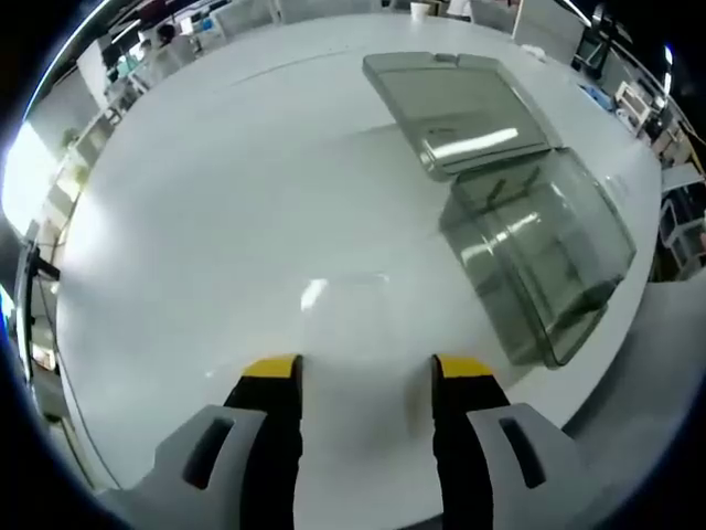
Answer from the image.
Quick one: the spot at pixel (x=277, y=107) nearer the lens than the spot at pixel (x=501, y=379)? Yes or no?
no
I'd like to know the distance between the spot at pixel (x=277, y=107) and the spot at pixel (x=186, y=374). Round it.
~29 cm
The spot at pixel (x=186, y=374) and the spot at pixel (x=539, y=176): how much farther off is the second one? Round it.
~4 cm
